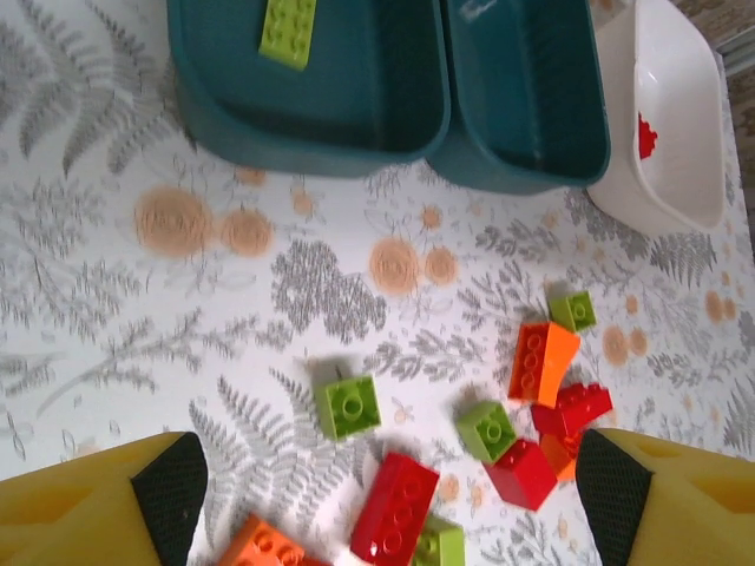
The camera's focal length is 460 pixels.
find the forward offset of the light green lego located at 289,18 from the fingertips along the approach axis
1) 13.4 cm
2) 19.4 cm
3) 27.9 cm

3)

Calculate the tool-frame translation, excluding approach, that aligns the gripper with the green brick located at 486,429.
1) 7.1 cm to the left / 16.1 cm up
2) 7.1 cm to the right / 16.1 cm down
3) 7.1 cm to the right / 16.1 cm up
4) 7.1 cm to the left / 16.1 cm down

2)

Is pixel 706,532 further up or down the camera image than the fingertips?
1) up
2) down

2)

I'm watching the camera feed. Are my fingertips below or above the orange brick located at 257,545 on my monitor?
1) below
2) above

2)

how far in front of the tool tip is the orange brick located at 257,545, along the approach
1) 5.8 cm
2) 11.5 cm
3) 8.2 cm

3)

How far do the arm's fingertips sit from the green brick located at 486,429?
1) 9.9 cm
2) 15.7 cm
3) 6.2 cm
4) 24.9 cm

4)

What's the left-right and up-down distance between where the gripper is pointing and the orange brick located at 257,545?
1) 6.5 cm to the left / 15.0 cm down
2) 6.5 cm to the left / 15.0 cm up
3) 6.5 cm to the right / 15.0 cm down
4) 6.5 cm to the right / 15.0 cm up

1)

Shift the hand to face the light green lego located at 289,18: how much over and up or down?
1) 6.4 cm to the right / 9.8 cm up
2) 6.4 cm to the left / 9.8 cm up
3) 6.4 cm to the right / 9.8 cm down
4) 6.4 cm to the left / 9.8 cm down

2)

